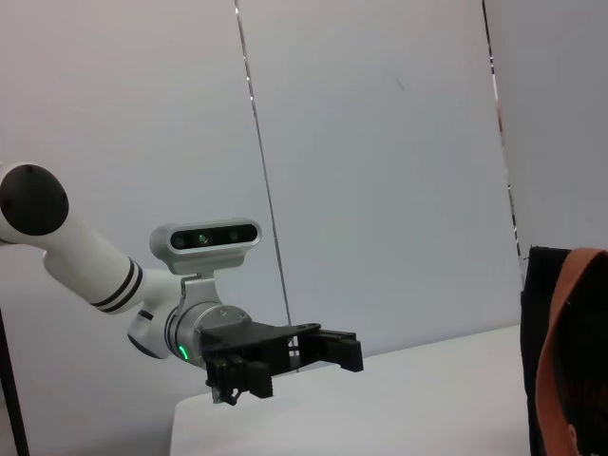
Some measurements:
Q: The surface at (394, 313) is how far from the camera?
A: Approximately 0.953 m.
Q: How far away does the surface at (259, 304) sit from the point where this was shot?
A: Approximately 0.928 m.
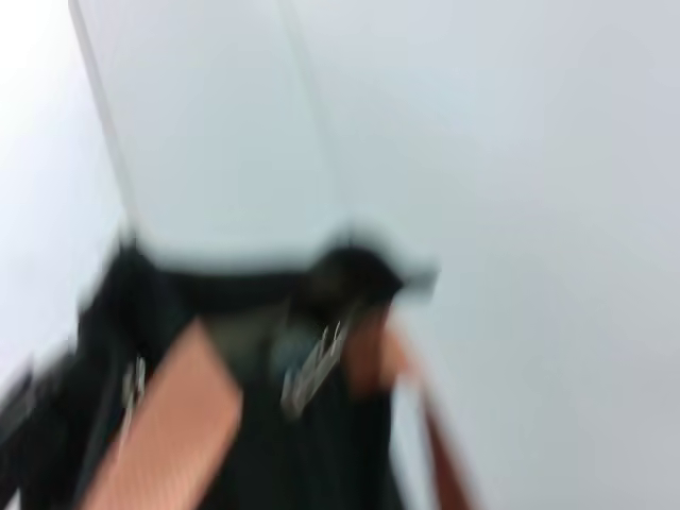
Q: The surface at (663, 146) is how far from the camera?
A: Approximately 0.481 m.
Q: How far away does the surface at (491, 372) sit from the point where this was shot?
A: Approximately 0.563 m.
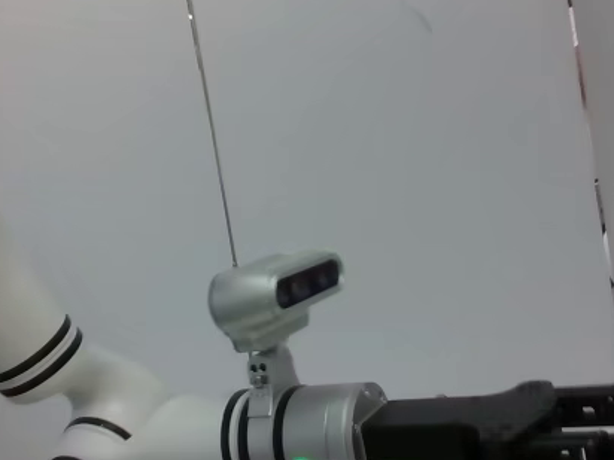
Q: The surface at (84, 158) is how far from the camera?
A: Approximately 0.900 m.
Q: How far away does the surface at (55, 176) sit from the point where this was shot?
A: Approximately 0.897 m.
